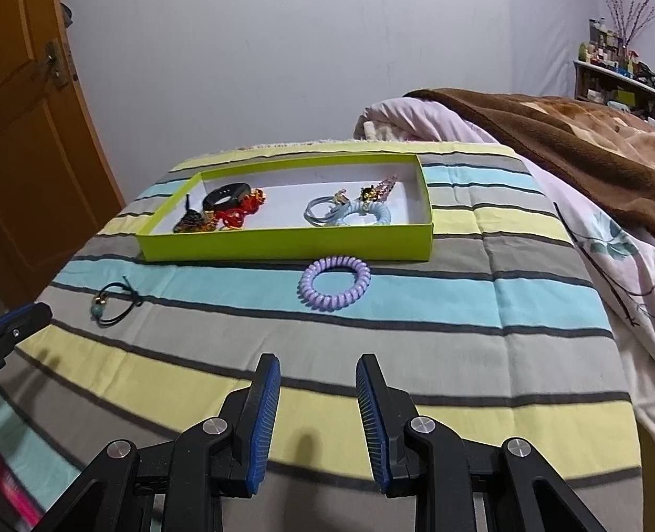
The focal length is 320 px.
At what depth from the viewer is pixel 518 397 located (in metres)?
0.15

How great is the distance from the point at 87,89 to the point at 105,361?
4.445 feet

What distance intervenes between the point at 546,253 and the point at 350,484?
232 millimetres

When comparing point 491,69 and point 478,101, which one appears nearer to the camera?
point 478,101

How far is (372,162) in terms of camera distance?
0.35 metres

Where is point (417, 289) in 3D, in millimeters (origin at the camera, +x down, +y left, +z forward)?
(16, -64, 224)

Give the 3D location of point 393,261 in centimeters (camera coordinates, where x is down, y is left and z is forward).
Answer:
(-0.4, -5.1, 25.1)

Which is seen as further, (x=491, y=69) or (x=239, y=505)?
(x=491, y=69)

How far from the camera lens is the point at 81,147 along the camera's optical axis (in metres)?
0.79

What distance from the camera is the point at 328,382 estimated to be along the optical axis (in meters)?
0.18

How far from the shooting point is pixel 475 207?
293 millimetres

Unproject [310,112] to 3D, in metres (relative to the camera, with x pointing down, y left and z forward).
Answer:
(-0.663, 0.069, 1.280)

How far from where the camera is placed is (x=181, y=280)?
26.9cm

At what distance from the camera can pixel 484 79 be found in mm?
1345

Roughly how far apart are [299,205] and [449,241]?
15.9 centimetres

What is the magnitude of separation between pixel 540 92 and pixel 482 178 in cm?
185.7

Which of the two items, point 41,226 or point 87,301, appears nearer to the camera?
point 87,301

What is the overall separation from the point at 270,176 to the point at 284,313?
0.709 ft

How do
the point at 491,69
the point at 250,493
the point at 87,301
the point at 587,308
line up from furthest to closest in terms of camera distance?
the point at 491,69 > the point at 87,301 > the point at 587,308 > the point at 250,493

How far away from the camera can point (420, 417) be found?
0.08 metres

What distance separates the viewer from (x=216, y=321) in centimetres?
22.6

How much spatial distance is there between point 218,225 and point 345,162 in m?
0.16

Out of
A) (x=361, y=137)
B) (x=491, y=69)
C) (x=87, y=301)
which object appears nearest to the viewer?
(x=87, y=301)
